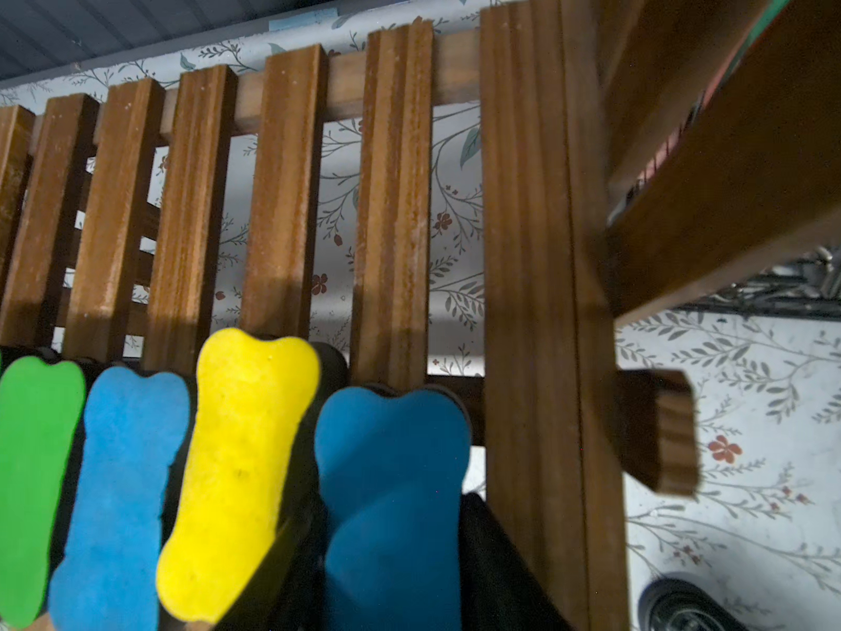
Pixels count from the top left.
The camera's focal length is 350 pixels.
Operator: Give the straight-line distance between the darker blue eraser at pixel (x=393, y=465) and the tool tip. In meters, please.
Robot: 0.022
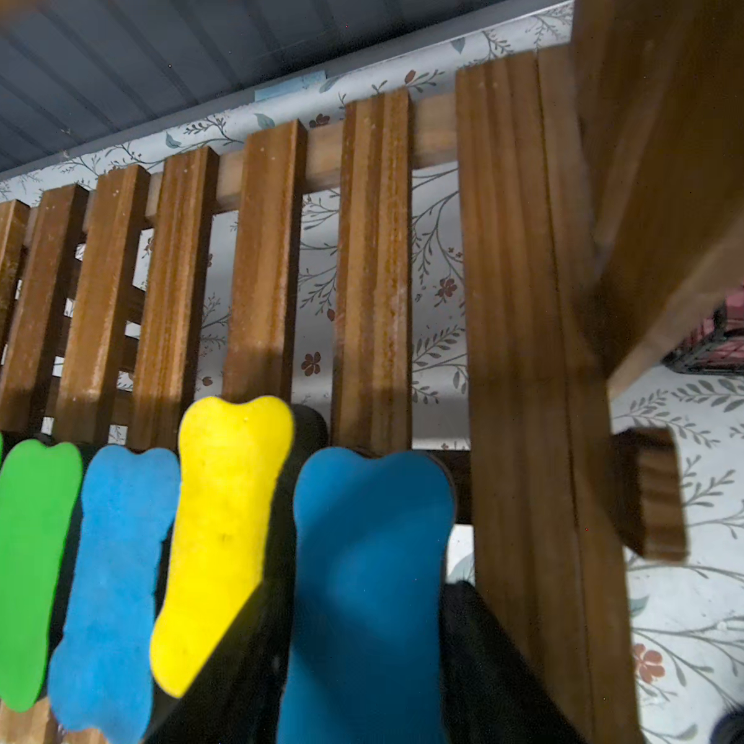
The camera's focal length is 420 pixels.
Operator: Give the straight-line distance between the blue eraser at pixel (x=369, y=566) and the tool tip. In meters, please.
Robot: 0.013
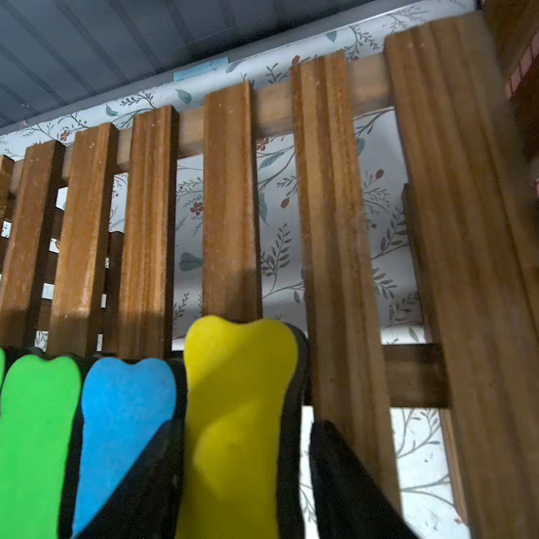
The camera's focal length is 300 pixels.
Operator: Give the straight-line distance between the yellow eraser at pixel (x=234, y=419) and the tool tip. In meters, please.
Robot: 0.014
